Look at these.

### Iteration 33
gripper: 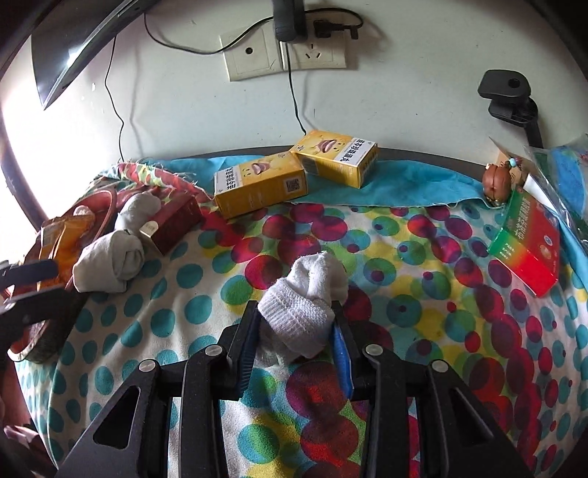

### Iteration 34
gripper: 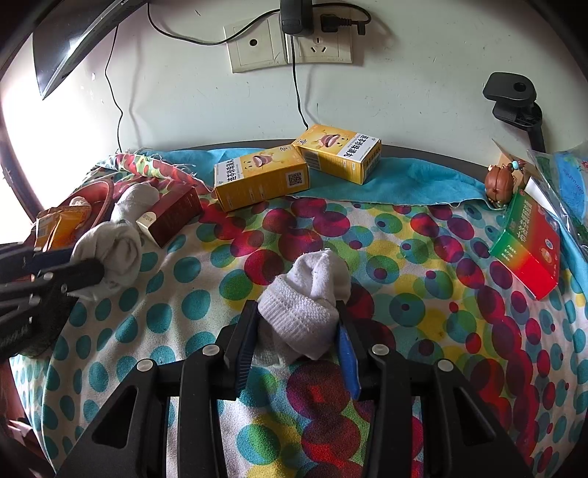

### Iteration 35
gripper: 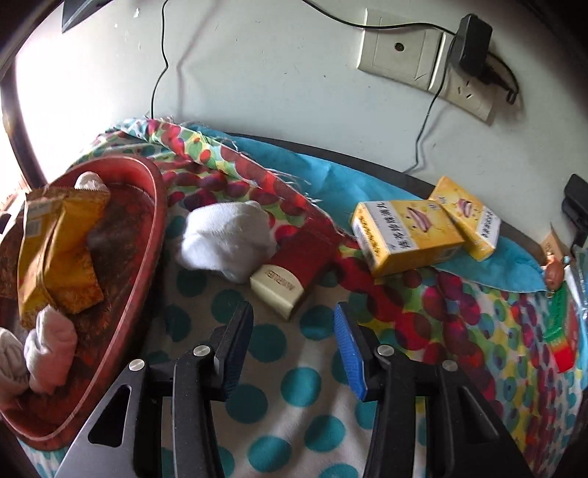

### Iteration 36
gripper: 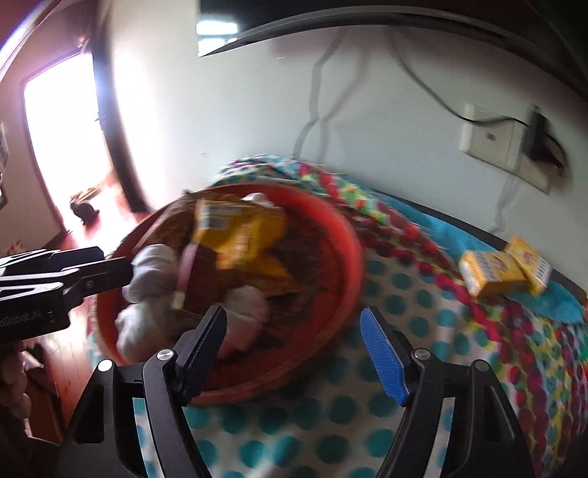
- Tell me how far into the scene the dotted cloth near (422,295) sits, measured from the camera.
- 21.6 centimetres
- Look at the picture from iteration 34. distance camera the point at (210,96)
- 28.4 centimetres
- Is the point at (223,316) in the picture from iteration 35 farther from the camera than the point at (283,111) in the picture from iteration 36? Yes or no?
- No
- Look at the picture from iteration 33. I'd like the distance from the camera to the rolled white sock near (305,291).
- 11.1 centimetres
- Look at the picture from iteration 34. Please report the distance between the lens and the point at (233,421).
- 9.5 centimetres
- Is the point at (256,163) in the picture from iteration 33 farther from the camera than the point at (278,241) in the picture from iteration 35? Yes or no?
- Yes
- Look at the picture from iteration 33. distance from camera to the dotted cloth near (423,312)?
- 12.5 centimetres
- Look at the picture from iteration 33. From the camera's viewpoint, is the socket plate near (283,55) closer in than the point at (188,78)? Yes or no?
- Yes
